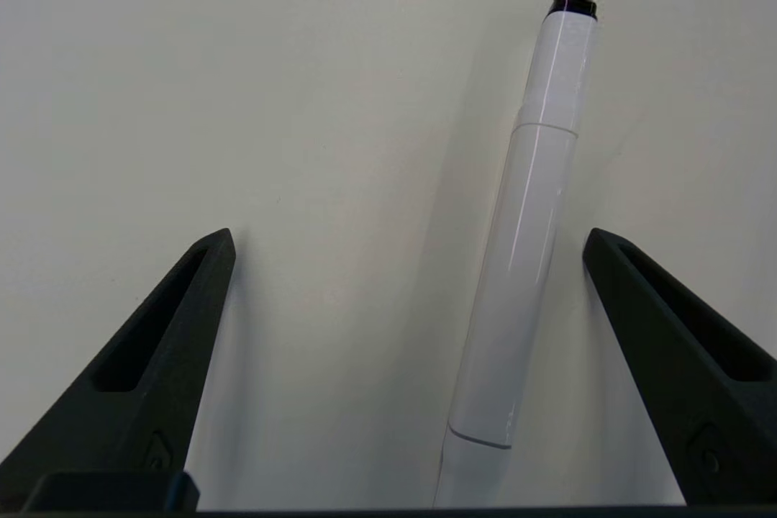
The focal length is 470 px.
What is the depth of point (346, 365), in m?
0.132
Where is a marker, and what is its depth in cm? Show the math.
Pixel: (525, 251)
Edge pixels: (486, 246), (550, 260)
Size in pixels = √((550 − 486)² + (260 − 246)²) = 66 px
Real size ≈ 1.6 cm
Distance = focal length × real size ÷ size in pixels = 470 × 1.6 ÷ 66 = 11.4 cm
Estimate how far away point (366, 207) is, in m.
0.134
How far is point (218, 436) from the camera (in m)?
0.134
